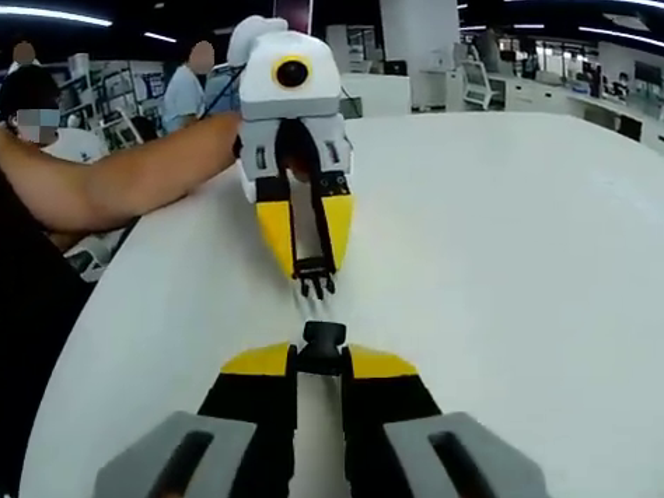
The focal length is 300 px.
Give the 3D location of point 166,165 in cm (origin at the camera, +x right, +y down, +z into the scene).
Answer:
(-19.1, -9.3, 29.5)

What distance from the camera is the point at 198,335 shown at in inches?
6.73

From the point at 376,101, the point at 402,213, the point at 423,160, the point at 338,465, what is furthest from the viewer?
the point at 376,101

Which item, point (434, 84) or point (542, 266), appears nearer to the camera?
point (542, 266)

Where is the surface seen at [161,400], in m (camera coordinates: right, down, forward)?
(-0.091, 0.086, 0.128)

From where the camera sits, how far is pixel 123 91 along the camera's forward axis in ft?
12.193

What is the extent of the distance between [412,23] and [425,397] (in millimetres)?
4726

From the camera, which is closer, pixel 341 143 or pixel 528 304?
pixel 528 304

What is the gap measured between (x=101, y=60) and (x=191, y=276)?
5598mm

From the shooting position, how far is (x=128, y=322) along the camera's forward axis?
0.175 meters

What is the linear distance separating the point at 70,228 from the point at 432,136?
0.580 m

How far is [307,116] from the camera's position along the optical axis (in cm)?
22.0

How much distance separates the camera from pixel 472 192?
11.41 inches

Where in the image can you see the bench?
(545, 305)

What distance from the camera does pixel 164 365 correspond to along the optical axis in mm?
148

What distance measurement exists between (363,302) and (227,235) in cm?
15.1

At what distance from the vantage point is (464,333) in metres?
0.160

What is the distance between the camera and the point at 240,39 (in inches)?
7.40
